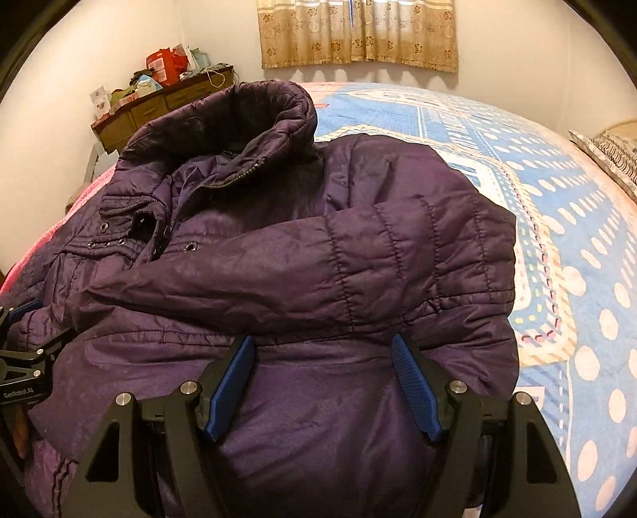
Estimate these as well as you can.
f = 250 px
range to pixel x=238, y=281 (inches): 4
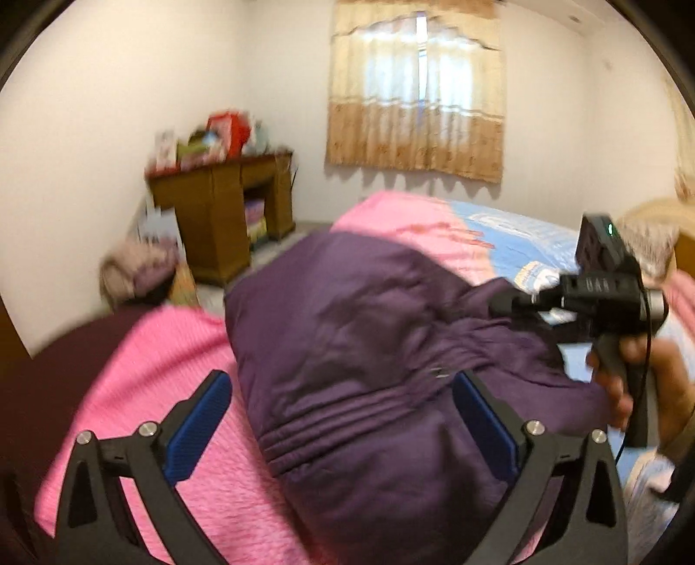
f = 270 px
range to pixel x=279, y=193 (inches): 75
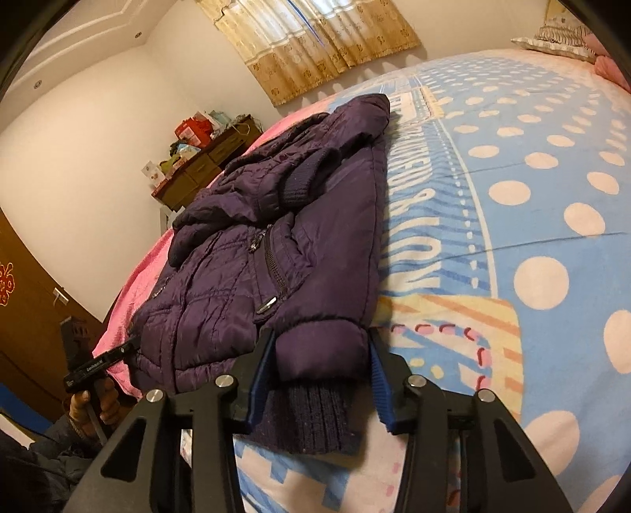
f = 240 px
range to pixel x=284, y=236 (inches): 7
